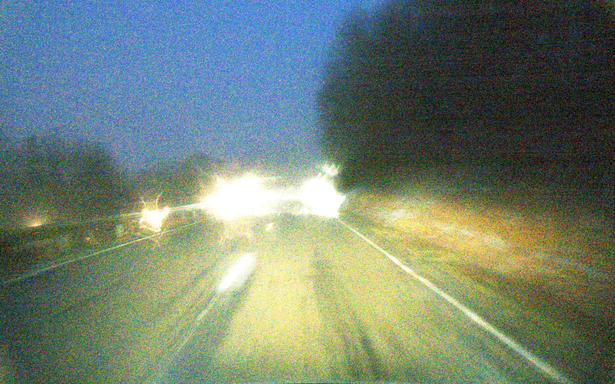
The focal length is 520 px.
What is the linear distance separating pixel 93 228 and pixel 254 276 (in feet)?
22.2

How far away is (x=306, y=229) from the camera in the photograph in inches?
795

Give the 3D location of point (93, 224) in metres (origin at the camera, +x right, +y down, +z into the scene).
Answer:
(-5.95, 0.92, 14.01)

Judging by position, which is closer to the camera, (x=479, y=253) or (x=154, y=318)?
(x=154, y=318)

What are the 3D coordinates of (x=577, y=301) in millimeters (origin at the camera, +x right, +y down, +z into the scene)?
(3492, 1417, 6812)

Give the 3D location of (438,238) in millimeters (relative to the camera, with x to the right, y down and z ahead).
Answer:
(3581, 1339, 14693)

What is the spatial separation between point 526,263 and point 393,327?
436 centimetres

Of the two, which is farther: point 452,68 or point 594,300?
point 452,68

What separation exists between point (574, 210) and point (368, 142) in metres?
36.6

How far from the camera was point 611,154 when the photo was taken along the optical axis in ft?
36.8

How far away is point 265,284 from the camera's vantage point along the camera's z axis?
28.5ft

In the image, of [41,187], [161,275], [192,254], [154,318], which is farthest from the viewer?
[41,187]

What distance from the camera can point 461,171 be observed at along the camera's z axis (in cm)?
2097

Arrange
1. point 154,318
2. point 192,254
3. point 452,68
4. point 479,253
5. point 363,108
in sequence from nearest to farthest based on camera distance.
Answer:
point 154,318, point 479,253, point 192,254, point 452,68, point 363,108

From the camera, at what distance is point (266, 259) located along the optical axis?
11.7 metres

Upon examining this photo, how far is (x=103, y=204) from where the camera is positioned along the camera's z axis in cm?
7662

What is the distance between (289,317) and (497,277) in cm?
406

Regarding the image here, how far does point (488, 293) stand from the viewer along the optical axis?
7.34 m

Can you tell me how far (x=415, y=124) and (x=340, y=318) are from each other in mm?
28183

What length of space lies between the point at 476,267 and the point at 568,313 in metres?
3.61

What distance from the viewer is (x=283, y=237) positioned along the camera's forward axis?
16938 millimetres

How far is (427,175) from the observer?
26.7 m

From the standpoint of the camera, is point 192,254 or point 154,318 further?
point 192,254
